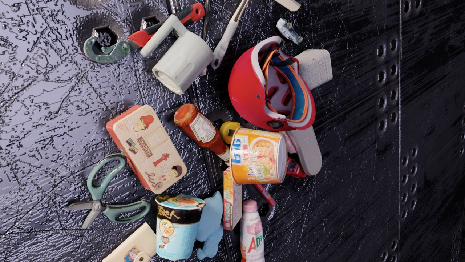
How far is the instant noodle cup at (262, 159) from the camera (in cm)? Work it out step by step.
Opposite edges: (229, 155), (287, 155)
True span: about 14.2 cm
Span in the image = 287 - 229 = 58 px
Focal length: about 330 px
Distance from the camera = focal length * true span / span in the image = 330 * 14.2 / 58 = 80.8 cm
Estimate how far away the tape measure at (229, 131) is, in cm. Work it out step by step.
Opposite edges: (238, 122), (226, 144)
True span: about 6.2 cm
Span in the image = sqrt((238 - 226)^2 + (144 - 122)^2) = 25 px
Distance from the camera = focal length * true span / span in the image = 330 * 6.2 / 25 = 81.8 cm
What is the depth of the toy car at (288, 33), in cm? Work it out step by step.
Opposite edges: (278, 19), (299, 43)
True span: about 8.6 cm
Span in the image = sqrt((299 - 278)^2 + (43 - 19)^2) = 32 px
Distance from the camera = focal length * true span / span in the image = 330 * 8.6 / 32 = 88.7 cm
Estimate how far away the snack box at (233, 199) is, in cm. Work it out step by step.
Opposite edges: (229, 167), (229, 230)
True span: about 16.2 cm
Span in the image = 230 - 167 = 63 px
Distance from the camera = focal length * true span / span in the image = 330 * 16.2 / 63 = 84.9 cm
